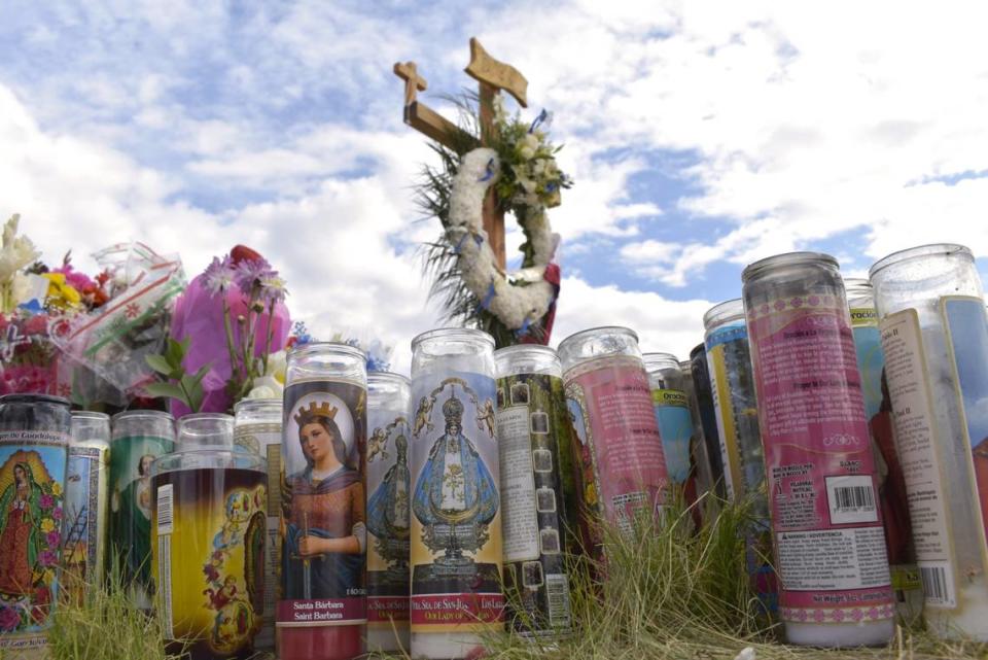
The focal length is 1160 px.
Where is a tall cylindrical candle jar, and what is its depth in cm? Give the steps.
Position in the image: (816, 453)
Opposite edges: (788, 255), (844, 645)
Apparent span = sqrt((844 - 788)^2 + (645 - 255)^2) = 394 px
Actual span ≈ 21.6 cm
Distance = focal length * actual span / apparent span = 1160 * 21.6 / 394 = 63.6 cm
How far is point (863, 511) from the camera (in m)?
0.629
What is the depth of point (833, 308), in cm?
65.0
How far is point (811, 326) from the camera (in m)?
0.645
